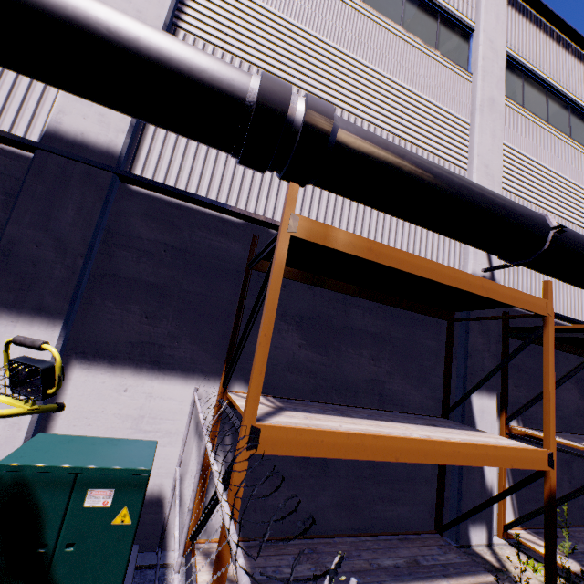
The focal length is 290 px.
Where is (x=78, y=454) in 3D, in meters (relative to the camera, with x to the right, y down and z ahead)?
(-2.22, 1.69, 3.03)

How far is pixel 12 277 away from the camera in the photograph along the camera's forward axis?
3.64 m

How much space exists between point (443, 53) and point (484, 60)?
113 cm

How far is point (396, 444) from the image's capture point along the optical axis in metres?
3.29

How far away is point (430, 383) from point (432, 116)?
20.6 feet

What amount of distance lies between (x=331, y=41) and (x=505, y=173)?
5543mm

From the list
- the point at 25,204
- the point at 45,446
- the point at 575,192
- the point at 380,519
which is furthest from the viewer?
the point at 575,192

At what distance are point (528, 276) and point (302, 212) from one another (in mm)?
6406

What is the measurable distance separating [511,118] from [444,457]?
944cm

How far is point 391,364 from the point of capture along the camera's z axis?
5711mm

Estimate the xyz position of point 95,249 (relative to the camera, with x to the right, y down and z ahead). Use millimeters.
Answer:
(-2762, -596, 4102)

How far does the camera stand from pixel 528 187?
8.10 meters

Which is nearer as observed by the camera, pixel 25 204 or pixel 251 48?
pixel 25 204

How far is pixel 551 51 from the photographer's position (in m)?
9.56

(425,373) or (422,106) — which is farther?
(422,106)

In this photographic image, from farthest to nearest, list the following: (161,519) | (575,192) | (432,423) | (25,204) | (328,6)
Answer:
(575,192) > (328,6) > (432,423) > (161,519) > (25,204)

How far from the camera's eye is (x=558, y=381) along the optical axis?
571cm

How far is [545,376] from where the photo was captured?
14.5 feet

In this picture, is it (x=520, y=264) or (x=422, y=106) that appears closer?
(x=520, y=264)

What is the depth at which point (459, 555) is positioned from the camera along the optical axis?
484cm

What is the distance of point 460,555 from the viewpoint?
484 cm

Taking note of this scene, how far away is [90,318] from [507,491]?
22.1ft

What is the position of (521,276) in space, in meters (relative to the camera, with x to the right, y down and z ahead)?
(5.87, -0.39, 7.47)
